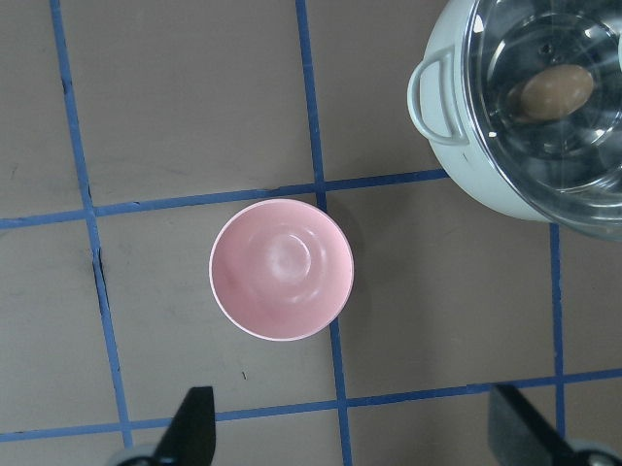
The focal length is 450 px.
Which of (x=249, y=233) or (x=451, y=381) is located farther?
(x=451, y=381)

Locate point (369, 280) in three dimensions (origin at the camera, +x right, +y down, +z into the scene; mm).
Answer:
(57, 50, 473)

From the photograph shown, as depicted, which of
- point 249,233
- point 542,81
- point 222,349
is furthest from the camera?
point 222,349

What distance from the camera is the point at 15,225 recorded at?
463mm

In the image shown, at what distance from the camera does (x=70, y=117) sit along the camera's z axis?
0.450 m

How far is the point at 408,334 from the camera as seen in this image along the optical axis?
481 mm

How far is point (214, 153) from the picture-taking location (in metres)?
0.455

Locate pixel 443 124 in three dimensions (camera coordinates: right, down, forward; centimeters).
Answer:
(10.2, -8.5, 35.7)

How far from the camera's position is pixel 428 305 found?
47.7 cm

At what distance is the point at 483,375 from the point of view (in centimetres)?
48.7

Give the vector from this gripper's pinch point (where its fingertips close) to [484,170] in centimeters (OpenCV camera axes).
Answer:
(11.7, -10.6, 18.3)

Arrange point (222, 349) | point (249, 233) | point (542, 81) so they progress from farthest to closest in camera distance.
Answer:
point (222, 349) → point (249, 233) → point (542, 81)

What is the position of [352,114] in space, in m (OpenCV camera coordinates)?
(0.037, -0.119, 0.451)

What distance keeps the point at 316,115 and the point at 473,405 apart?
1.164ft

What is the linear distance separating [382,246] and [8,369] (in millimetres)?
423

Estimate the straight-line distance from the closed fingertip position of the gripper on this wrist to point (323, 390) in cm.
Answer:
34.7

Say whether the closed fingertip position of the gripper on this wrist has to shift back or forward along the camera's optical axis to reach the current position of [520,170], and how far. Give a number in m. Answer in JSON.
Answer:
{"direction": "forward", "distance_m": 0.177}

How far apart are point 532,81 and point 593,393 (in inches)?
13.60

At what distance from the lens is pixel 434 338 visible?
48.1 cm

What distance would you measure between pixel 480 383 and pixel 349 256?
218 millimetres

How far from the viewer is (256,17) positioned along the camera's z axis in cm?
43.9

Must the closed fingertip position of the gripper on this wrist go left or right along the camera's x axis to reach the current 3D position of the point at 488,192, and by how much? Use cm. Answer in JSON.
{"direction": "right", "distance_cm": 13.0}

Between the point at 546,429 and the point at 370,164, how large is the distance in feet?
1.189

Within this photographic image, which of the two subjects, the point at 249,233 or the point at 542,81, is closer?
the point at 542,81

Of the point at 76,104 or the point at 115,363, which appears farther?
the point at 115,363

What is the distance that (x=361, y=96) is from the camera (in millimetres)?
449

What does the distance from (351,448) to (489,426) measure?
15.48 inches
